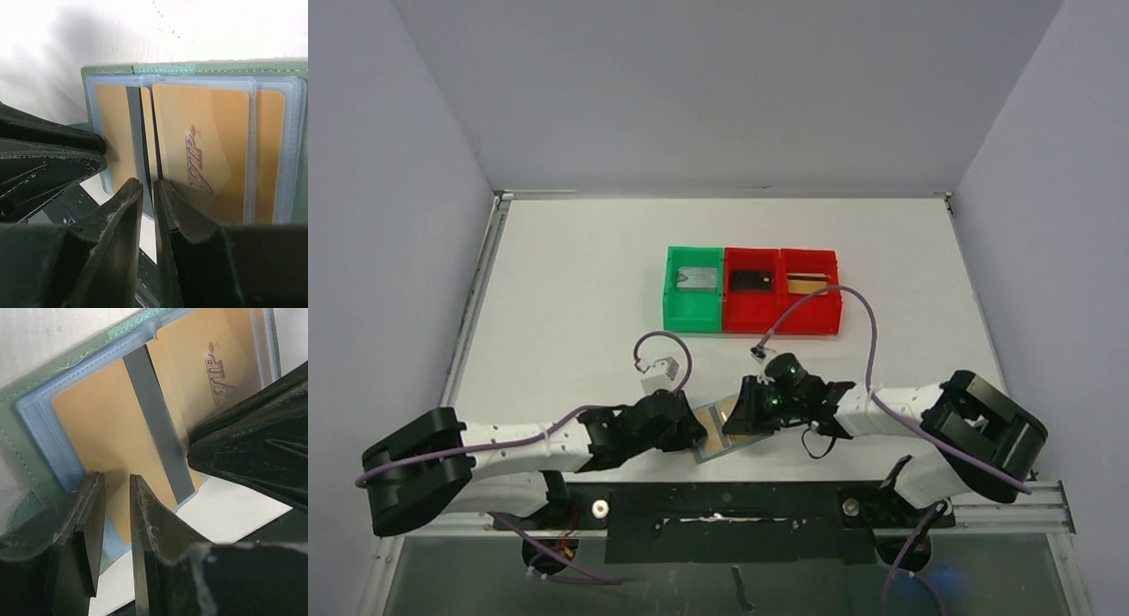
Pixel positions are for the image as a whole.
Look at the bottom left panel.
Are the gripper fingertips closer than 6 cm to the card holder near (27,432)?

Yes.

